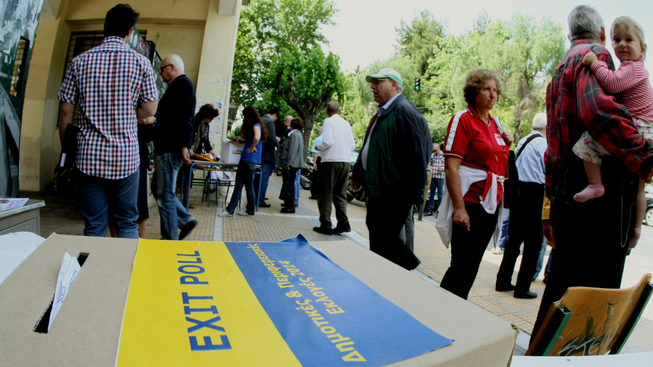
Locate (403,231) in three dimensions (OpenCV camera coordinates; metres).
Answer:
(0.82, 0.51, 4.30)

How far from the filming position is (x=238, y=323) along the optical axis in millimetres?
703

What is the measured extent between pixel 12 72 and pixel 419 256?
196 inches

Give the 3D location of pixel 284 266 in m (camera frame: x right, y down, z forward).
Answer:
(-0.11, 0.22, 1.05)

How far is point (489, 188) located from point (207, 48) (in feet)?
27.5

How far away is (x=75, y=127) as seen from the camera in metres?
2.65

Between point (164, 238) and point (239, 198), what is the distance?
2.57 meters

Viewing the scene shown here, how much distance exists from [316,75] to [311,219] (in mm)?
11705

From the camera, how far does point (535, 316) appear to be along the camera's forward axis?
3.62 metres

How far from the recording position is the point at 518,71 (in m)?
28.8

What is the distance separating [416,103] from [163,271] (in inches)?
1622

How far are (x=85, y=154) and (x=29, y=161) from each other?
599 cm

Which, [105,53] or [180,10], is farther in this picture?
[180,10]

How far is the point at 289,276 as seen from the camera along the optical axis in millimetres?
976

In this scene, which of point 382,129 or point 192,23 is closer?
point 382,129

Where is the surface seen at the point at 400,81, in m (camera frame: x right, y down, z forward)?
(0.64, -0.89, 3.52)

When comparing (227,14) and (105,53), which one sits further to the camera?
(227,14)

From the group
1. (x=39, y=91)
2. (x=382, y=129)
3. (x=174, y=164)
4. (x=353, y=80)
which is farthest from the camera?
(x=353, y=80)

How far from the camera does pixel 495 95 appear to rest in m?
2.80

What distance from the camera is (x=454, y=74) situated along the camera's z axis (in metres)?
32.9

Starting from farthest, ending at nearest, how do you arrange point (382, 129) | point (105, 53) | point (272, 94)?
1. point (272, 94)
2. point (382, 129)
3. point (105, 53)

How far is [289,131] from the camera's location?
964 centimetres

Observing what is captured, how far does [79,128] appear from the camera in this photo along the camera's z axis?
8.68 ft
